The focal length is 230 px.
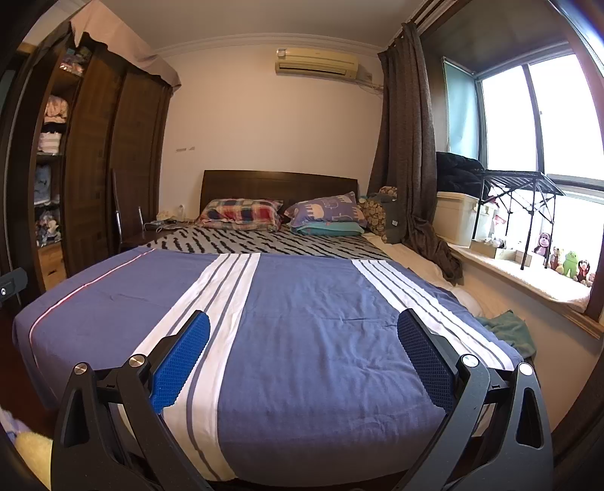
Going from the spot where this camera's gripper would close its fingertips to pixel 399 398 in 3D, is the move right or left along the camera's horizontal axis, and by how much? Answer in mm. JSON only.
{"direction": "right", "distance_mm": 170}

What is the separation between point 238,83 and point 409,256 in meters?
2.234

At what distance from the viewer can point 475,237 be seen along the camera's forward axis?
3.676 feet

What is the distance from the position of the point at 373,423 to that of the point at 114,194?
2022mm

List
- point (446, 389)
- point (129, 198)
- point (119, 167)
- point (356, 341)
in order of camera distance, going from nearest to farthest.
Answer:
point (446, 389) < point (356, 341) < point (119, 167) < point (129, 198)

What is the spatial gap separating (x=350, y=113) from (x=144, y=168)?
2101 mm

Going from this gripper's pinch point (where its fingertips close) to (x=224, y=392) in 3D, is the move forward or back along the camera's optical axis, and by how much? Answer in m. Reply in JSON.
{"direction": "forward", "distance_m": 0.181}

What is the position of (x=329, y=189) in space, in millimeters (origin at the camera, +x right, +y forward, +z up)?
(260, 2108, 556)

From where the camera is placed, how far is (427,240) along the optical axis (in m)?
1.301

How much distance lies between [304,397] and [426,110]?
5.665ft

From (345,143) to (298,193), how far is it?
0.693 meters

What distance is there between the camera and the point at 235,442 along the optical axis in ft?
0.827

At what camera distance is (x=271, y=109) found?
6.455 feet

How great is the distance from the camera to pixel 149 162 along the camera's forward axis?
1.856 meters

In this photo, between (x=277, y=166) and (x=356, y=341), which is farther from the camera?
(x=277, y=166)

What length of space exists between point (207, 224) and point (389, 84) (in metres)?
2.104

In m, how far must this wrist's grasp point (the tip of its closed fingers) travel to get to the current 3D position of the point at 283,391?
0.282

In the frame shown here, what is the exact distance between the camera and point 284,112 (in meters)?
1.981

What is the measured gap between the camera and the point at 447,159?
1257 mm

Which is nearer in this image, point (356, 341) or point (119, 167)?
point (356, 341)

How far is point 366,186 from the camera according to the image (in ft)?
7.153

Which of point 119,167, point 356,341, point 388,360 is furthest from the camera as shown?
point 119,167

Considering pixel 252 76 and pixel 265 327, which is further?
pixel 252 76

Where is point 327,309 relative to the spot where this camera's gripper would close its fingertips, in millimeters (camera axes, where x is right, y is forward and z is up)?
(73, 513, -135)

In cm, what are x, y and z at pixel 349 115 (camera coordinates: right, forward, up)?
(47.9, 200.2, 132.1)

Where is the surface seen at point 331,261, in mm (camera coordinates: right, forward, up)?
(142, 1092, -61)

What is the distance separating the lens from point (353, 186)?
2124 mm
